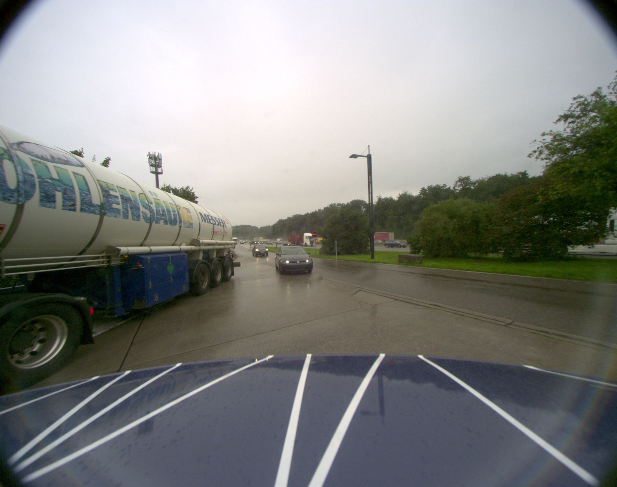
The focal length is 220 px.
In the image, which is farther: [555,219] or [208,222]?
[555,219]

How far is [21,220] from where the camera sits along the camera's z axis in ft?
8.74

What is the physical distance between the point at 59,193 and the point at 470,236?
16885mm

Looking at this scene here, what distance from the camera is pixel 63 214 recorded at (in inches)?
123

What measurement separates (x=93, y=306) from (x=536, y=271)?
48.0 ft

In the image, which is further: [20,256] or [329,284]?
[329,284]

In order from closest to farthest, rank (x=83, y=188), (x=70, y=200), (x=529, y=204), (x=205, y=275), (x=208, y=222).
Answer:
(x=70, y=200), (x=83, y=188), (x=205, y=275), (x=208, y=222), (x=529, y=204)

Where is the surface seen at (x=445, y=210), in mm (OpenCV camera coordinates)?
(9229, -2374, 14675)

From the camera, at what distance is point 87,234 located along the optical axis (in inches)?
138

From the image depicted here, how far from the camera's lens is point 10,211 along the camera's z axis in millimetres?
2540

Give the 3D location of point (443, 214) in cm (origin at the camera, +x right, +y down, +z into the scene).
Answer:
(1027, -243, 1666)

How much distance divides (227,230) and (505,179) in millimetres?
106066

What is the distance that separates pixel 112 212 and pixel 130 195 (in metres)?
0.82

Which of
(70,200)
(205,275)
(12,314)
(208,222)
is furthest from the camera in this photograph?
(208,222)

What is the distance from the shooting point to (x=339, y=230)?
23.7m

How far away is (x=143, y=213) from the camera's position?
473cm

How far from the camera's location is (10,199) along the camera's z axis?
2.55 metres

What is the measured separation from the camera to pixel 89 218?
11.5 feet

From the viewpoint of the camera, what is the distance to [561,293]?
6.10m

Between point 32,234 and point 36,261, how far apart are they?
1.48ft

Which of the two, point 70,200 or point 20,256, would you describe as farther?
point 70,200

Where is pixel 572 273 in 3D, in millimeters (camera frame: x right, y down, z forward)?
(9910, 1028, 8163)

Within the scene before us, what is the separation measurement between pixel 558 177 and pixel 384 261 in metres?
9.21
